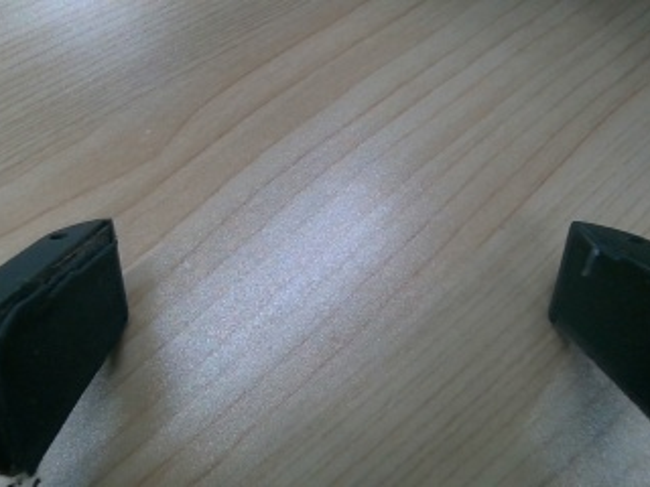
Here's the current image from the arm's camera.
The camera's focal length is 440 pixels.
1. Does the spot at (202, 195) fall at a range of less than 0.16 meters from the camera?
Yep.
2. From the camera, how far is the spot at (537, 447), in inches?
The camera is 3.5 inches from the spot at (537, 447).
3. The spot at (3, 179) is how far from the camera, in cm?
Maybe 10.7 centimeters.
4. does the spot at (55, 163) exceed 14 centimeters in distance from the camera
Nope.
